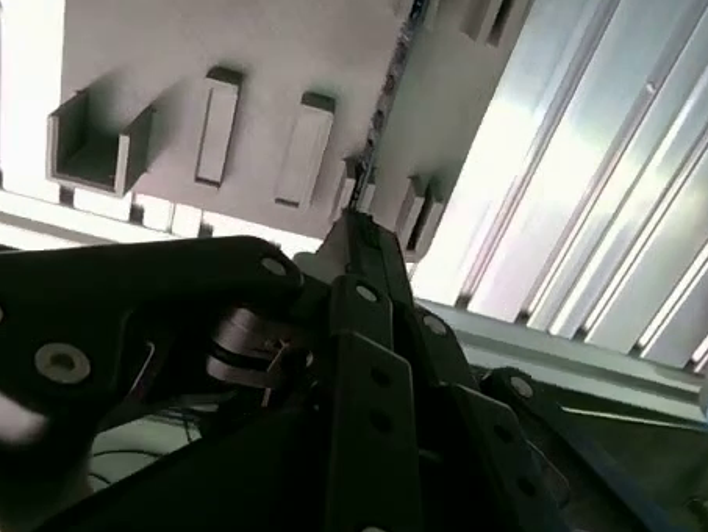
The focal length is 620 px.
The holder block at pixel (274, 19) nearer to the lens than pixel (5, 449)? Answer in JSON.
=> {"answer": false}
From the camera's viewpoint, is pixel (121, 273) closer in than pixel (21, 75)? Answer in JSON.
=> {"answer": true}
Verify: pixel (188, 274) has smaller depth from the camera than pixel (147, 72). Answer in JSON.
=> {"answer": true}
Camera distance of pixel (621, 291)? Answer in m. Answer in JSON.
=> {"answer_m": 0.377}
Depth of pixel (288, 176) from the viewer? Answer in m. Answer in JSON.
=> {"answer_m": 0.321}
